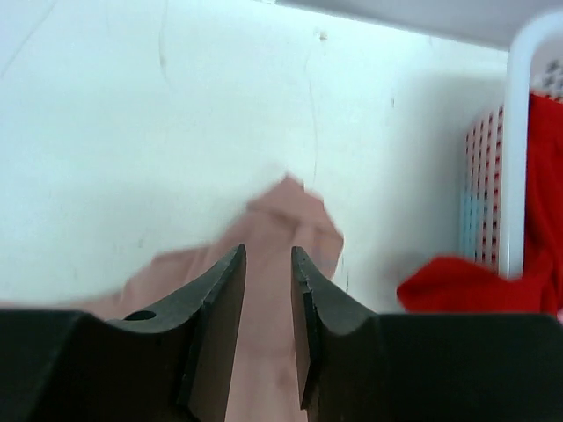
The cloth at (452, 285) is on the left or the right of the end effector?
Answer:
right
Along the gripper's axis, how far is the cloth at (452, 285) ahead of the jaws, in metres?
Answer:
0.010 m
